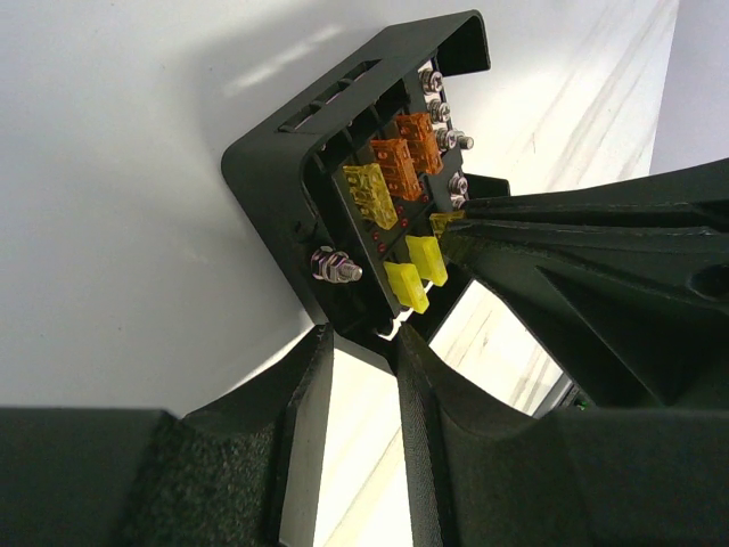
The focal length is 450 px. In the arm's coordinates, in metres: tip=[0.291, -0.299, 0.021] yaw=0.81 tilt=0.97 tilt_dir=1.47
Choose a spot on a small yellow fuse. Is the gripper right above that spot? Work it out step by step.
Small yellow fuse: pixel (368, 188)
Where the gripper would land: (346, 329)
Gap right in the picture ≈ -0.004 m
Gap up in the picture ≈ 0.049 m
Picture right, in the arm's axes = (cos(yaw), sin(yaw)) = (cos(0.81), sin(0.81)) = (0.689, 0.724)
Picture up, in the arm's axes = (-sin(yaw), cos(yaw)) = (-0.724, 0.689)
Move = gap right · picture right + gap up · picture up = -0.004 · (0.689, 0.724) + 0.049 · (-0.724, 0.689) = (-0.038, 0.031) m
New position = tip + move = (0.291, -0.299) + (-0.038, 0.031) = (0.253, -0.268) m
Length of the move = √((-0.038)² + 0.031²) = 0.049 m
Lined up (within 0.02 m)? 0.049 ≥ 0.02, so no
